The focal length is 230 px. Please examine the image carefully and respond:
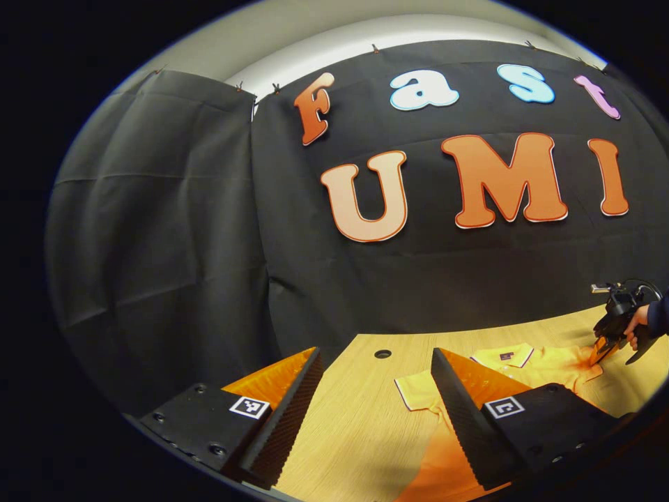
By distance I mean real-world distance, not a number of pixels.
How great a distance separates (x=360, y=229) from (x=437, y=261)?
0.965ft

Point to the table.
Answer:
(362,432)

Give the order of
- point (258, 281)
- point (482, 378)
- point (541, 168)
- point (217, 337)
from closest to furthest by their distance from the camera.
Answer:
point (482, 378) → point (541, 168) → point (217, 337) → point (258, 281)

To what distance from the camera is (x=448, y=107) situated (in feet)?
1.725

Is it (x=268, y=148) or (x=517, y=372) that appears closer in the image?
(x=517, y=372)

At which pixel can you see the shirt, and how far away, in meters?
(544, 362), 0.291 meters

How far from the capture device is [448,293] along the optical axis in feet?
2.181

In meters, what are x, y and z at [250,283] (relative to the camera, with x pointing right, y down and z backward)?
(-0.325, 0.136, -0.805)

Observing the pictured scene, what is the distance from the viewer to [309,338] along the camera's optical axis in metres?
0.833

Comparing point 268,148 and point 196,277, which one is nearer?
point 196,277

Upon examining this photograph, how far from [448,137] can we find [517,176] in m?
0.260

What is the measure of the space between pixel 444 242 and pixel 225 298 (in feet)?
2.556

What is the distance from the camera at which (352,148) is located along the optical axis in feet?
2.441

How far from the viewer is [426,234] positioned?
26.11 inches

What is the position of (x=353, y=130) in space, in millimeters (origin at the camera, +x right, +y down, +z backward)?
(51, -517, -732)

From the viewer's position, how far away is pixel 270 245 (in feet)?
2.857

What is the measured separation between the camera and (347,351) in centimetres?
72.1

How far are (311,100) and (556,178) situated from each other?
1.046 m

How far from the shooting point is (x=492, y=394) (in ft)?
0.214
